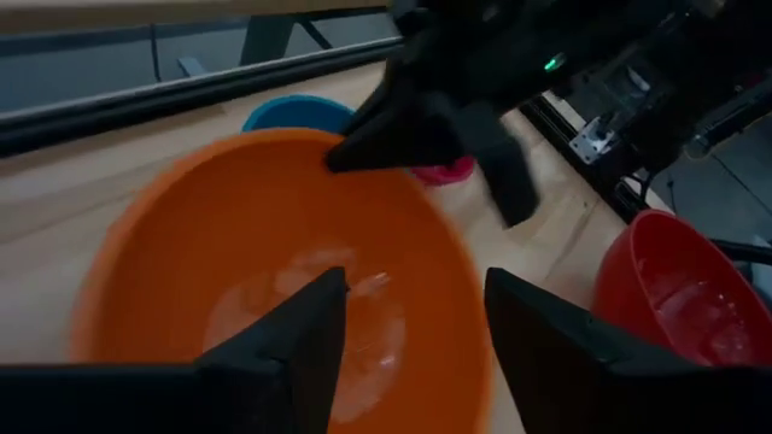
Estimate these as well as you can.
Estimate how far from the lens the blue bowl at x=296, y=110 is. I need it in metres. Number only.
0.374

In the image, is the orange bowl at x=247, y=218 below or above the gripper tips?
above

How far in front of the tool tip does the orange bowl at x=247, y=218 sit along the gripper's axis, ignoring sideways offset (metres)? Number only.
0.116

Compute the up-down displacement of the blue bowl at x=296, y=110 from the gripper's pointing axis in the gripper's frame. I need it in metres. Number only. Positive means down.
-0.027

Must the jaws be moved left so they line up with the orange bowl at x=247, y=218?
yes

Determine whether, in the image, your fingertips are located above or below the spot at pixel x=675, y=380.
above

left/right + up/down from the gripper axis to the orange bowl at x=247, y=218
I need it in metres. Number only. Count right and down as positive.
[-0.092, 0.021]

